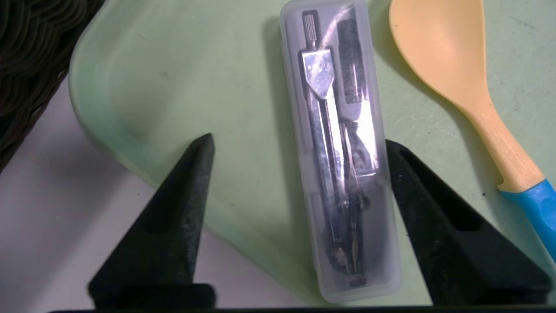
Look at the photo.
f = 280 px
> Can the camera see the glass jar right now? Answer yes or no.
no
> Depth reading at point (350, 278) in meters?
0.11 m from the camera.
